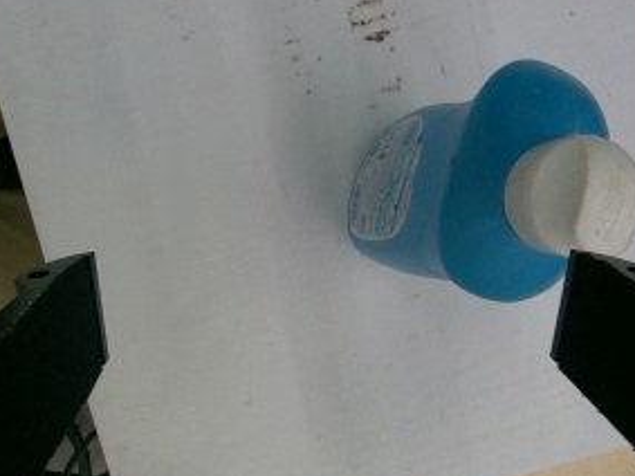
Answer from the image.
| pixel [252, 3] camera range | 0.30 m |
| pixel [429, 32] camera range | 0.32 m |
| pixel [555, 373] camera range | 0.35 m |
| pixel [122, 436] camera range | 0.31 m |
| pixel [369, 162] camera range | 0.29 m |
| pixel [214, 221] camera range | 0.31 m |
